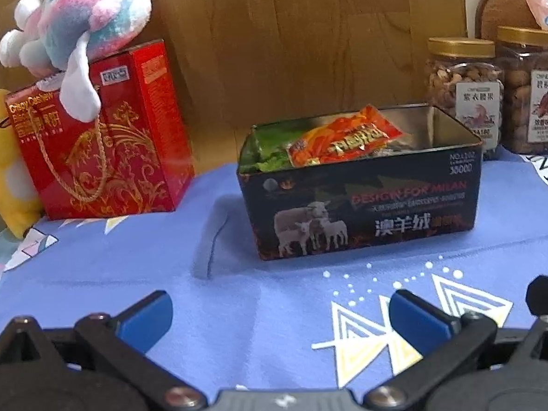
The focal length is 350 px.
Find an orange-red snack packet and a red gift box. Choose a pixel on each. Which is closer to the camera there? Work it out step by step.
Orange-red snack packet: pixel (343, 139), depth ≈ 27.1 cm
Red gift box: pixel (104, 139), depth ≈ 34.1 cm
Comparison: 27.1 < 34.1
Closer: orange-red snack packet
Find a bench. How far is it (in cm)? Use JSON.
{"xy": [99, 266], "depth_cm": 31.4}
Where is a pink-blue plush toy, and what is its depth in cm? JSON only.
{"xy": [87, 19], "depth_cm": 25.2}
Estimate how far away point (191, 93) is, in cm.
44.0
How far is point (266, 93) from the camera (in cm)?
44.3
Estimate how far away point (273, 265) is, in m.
0.286
